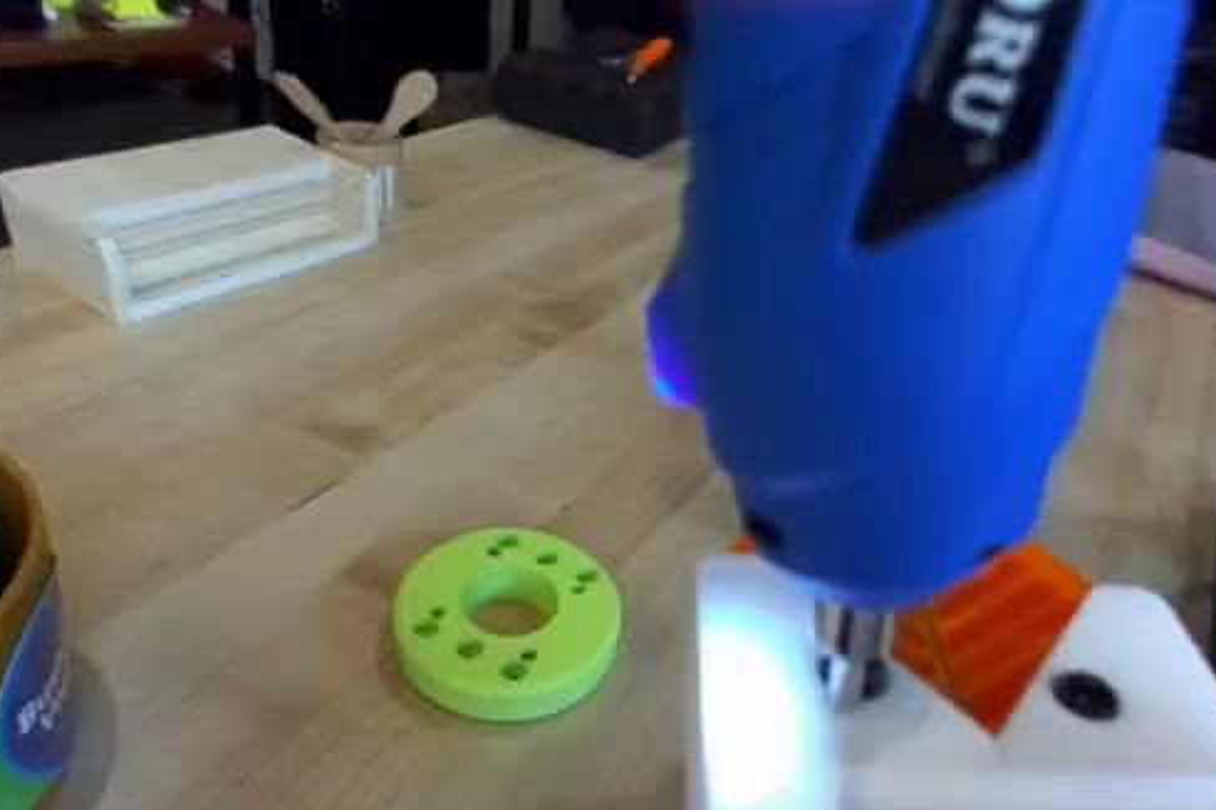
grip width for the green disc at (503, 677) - 89 millimetres
